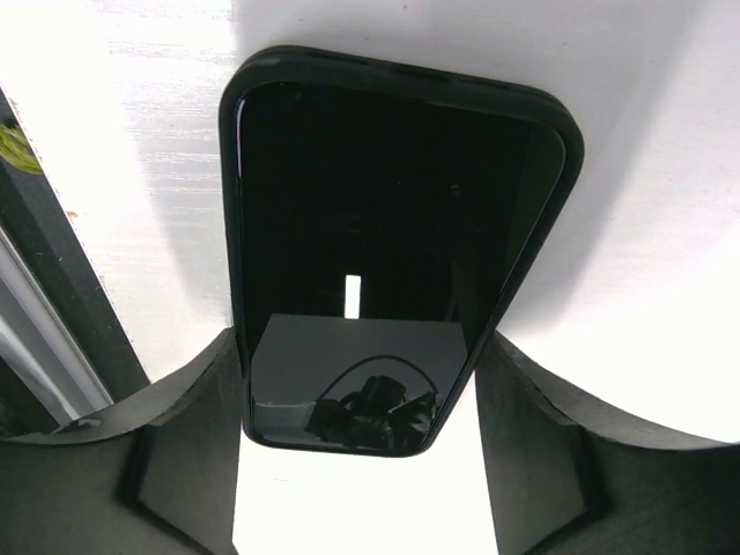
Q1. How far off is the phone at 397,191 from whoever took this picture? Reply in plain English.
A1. The camera sees the phone at 397,191 at a depth of 0.100 metres.

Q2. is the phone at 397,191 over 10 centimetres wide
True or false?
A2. false

